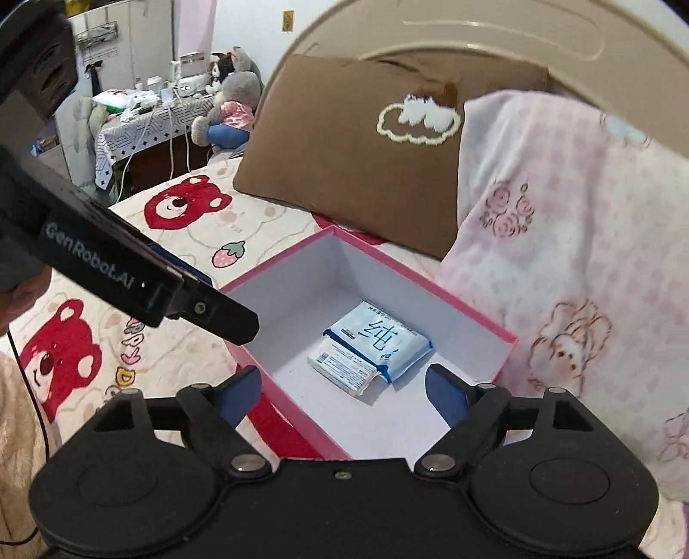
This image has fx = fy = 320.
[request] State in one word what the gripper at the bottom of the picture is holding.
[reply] Nothing
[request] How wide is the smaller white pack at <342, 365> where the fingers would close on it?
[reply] ~44 mm
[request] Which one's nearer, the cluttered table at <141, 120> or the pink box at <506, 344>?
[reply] the pink box
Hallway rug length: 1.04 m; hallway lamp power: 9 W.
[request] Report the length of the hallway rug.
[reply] 1.04 m
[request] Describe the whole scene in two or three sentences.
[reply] An open box with pink edges and a white interior sits on a bed with a bear-patterned cover, and blue-and-white packs lie inside it. A brown pillow and a pale pink patterned fabric are beside the headboard, while a table with assorted items and a plush toy are in the background. Black gripper parts fill the bottom edge, and another black device reaches in from the left.
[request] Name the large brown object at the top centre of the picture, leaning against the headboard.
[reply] It is a brown pillow with a white cloud-like design on it.
